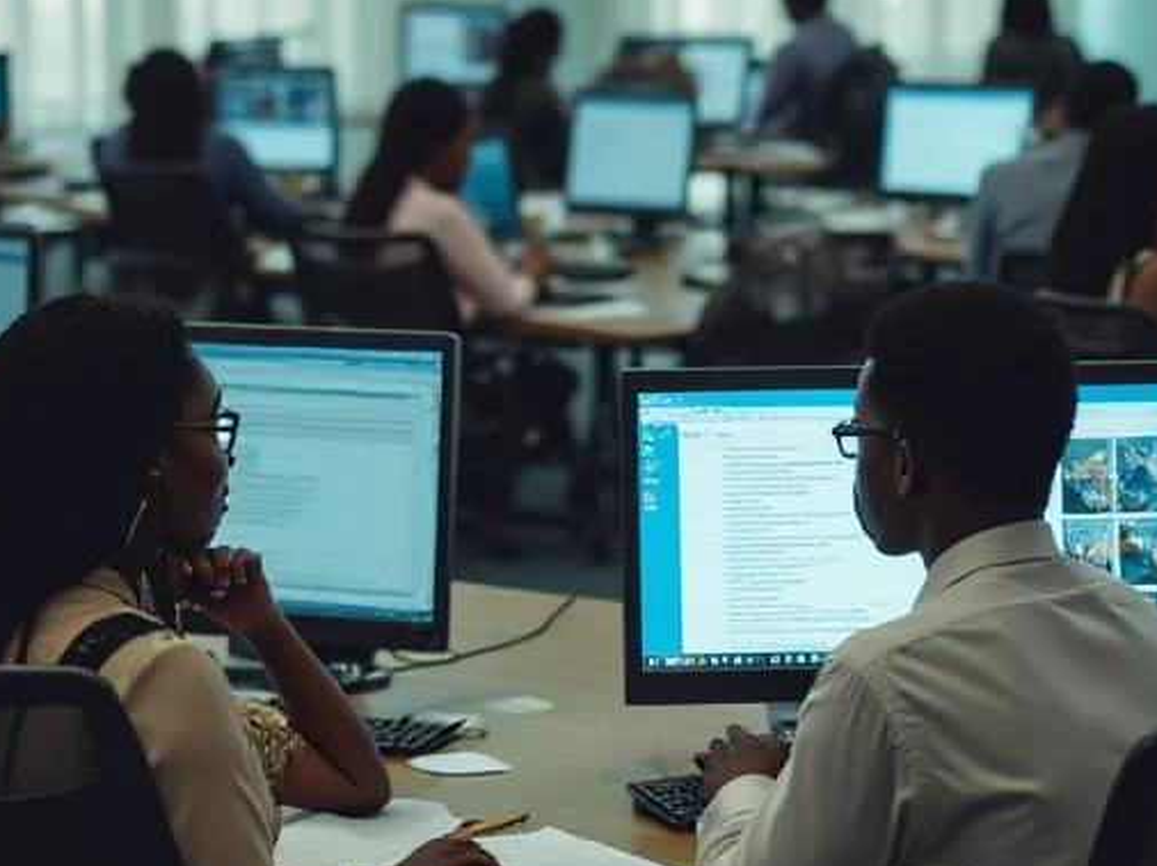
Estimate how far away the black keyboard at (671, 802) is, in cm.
294.1
